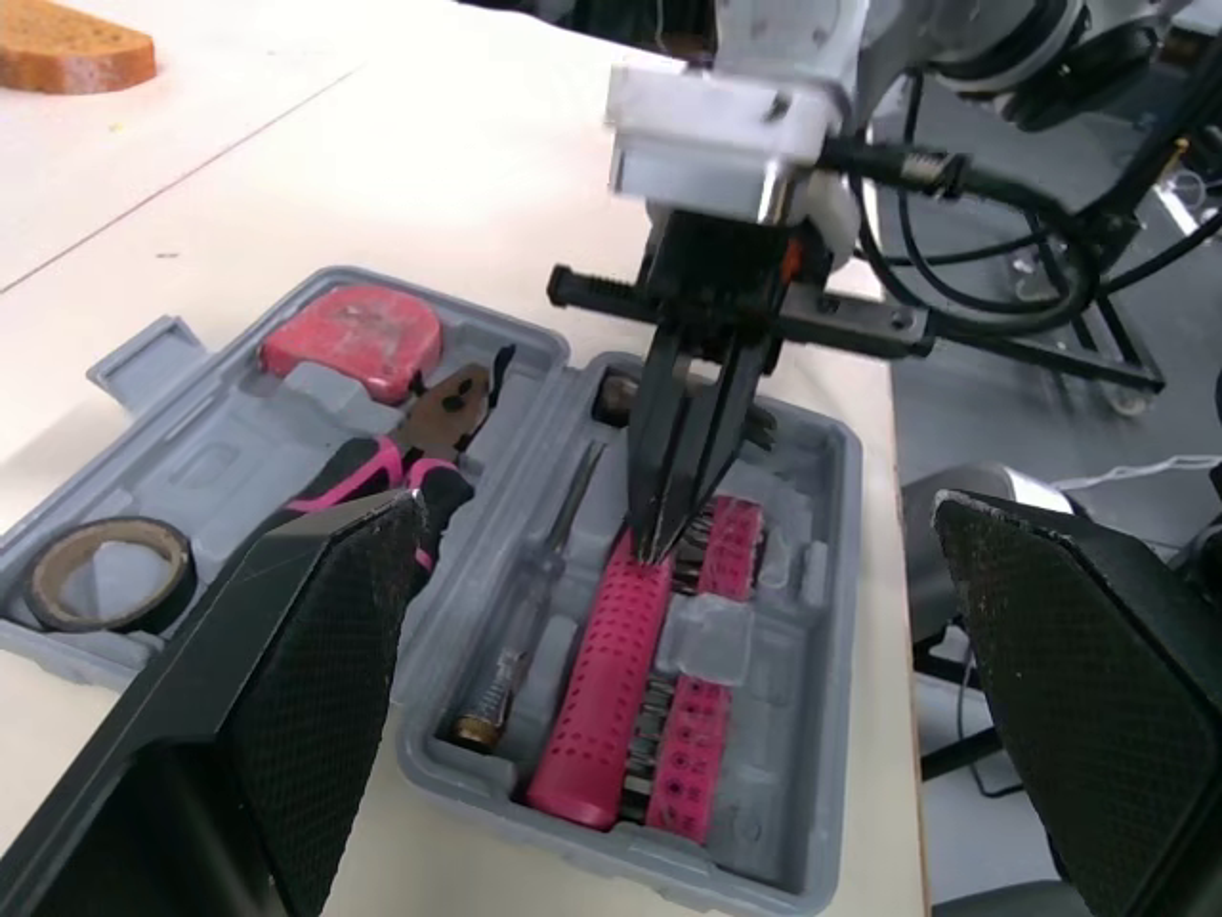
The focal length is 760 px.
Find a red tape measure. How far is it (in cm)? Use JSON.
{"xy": [352, 329], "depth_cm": 30.1}
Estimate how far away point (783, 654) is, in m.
0.242
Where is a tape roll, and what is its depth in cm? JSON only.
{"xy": [94, 568], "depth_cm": 21.9}
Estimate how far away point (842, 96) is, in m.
0.206
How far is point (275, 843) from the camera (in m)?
0.061
